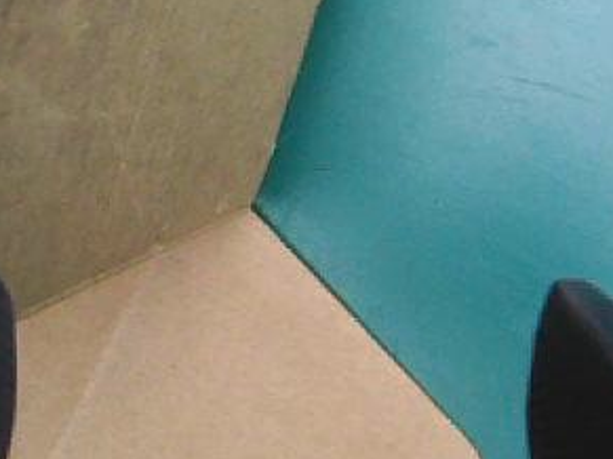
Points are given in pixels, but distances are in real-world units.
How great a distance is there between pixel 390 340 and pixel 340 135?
5.0cm

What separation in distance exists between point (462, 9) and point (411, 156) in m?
0.037

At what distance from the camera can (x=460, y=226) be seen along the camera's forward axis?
0.248m

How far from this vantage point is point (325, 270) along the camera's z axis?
0.255m

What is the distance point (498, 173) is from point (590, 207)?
22 mm

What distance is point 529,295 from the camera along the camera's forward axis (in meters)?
0.246

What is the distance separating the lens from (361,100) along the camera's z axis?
0.824ft

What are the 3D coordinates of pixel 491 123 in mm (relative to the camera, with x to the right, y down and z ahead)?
(44, -25, 246)

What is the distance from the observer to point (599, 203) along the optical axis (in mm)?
242

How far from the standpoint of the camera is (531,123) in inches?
9.60

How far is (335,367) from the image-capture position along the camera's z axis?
0.822 feet

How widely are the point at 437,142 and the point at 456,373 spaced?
5.4 cm

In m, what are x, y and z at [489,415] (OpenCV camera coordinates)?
(0.042, 0.042, 0.250)

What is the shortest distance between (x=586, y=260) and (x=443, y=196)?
0.114 ft

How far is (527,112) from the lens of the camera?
244 mm

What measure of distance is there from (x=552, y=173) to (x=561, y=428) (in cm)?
13.6

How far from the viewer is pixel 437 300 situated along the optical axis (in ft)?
0.821

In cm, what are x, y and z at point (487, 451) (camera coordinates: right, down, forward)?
(4.1, 5.0, 25.1)
